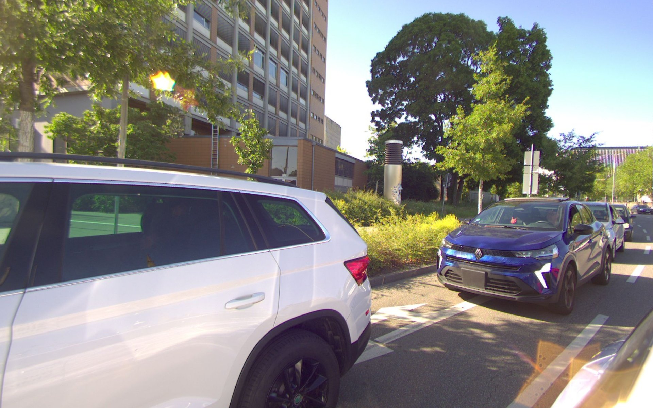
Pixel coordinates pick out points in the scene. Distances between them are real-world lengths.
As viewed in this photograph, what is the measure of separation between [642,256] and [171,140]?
2630 centimetres

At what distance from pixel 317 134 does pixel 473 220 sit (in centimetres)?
5431

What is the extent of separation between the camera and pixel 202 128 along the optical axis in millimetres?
33394

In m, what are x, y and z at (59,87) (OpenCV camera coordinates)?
(-3.05, -1.26, 3.92)

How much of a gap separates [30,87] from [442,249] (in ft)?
19.1

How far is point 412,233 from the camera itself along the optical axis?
796 cm

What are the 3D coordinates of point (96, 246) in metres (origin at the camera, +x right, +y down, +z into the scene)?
(-1.72, 0.34, 2.58)

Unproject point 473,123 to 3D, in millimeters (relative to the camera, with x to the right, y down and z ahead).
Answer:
(4883, -2359, 10875)

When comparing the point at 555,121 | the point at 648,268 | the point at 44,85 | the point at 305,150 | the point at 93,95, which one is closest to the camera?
the point at 44,85

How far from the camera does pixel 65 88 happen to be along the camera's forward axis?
4.01 metres

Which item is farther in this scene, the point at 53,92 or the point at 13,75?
the point at 53,92

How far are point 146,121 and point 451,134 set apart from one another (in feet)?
57.9

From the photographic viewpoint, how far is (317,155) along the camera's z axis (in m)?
25.0

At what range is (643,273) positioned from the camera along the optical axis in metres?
7.23

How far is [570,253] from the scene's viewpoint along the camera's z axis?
452 centimetres

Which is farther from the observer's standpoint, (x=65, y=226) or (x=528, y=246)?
(x=528, y=246)

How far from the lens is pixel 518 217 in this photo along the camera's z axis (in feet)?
19.0

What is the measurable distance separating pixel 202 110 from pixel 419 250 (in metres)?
5.38

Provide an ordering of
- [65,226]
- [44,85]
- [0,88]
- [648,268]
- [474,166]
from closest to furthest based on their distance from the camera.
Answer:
1. [65,226]
2. [0,88]
3. [44,85]
4. [648,268]
5. [474,166]

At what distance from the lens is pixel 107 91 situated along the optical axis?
3.94m

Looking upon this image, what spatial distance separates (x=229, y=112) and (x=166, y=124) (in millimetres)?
19721

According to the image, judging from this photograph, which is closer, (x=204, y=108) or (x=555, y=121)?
(x=204, y=108)

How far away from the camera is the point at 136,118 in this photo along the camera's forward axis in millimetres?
22047
